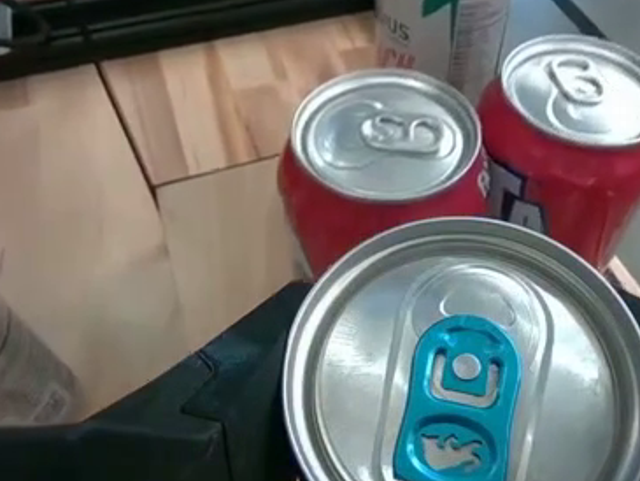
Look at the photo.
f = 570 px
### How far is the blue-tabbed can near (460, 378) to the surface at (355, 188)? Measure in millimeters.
82

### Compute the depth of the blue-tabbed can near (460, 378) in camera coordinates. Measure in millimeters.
75

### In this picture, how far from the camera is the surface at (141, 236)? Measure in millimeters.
359

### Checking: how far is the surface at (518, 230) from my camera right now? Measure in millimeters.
85

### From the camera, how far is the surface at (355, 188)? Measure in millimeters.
150

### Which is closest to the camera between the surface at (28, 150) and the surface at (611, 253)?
surface at (611, 253)

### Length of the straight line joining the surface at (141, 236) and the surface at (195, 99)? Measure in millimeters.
125

